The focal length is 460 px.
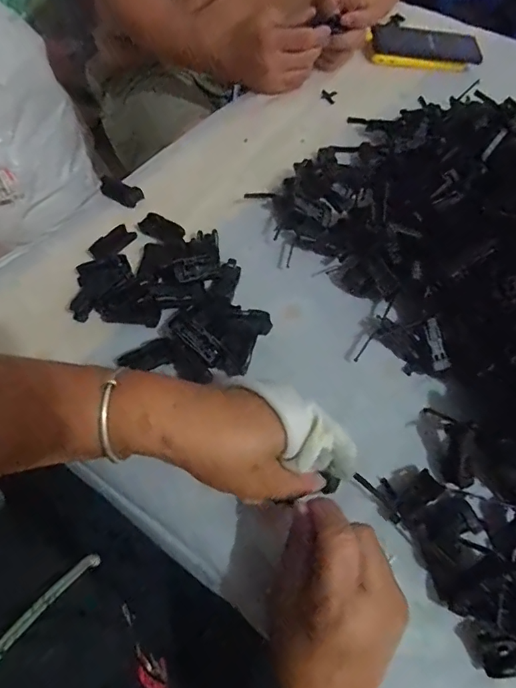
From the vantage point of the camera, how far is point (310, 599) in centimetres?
24.4

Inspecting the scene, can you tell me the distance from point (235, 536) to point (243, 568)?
21 mm

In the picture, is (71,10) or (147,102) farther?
(71,10)

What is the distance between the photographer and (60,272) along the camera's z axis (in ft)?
1.410

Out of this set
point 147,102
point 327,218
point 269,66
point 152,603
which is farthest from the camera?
point 147,102

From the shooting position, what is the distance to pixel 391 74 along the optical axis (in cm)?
67.1

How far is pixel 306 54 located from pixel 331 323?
0.375m

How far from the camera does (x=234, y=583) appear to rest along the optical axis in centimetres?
31.2

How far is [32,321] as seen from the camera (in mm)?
403

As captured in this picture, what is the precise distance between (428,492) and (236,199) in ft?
1.144

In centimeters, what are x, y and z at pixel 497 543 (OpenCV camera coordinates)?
(16.9, 14.1, 32.7)

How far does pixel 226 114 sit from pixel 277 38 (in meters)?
0.106

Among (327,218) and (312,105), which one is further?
(312,105)

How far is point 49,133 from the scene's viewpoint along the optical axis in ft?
3.022

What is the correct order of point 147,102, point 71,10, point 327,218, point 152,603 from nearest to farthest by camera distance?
1. point 152,603
2. point 327,218
3. point 147,102
4. point 71,10

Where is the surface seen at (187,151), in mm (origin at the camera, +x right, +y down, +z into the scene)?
(-82, -223, 533)

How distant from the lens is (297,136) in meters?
0.577

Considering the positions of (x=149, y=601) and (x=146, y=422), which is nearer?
(x=146, y=422)

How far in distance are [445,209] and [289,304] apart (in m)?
0.172

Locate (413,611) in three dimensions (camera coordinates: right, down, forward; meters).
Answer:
(0.105, 0.180, 0.311)

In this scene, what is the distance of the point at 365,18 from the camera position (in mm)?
587

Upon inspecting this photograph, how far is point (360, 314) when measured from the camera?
43.7 cm

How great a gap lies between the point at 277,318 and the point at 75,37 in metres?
1.070
